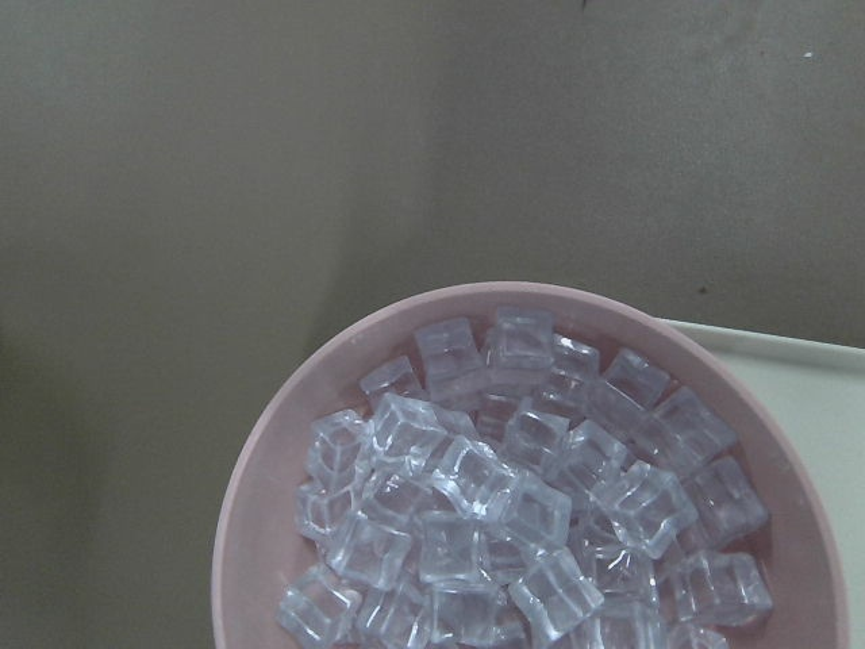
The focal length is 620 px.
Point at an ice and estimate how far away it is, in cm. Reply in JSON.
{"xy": [646, 506], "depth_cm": 22.1}
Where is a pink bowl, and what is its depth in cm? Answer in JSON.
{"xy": [260, 553], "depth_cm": 23.7}
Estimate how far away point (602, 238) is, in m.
0.306
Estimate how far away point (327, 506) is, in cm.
24.9
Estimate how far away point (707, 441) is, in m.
0.216
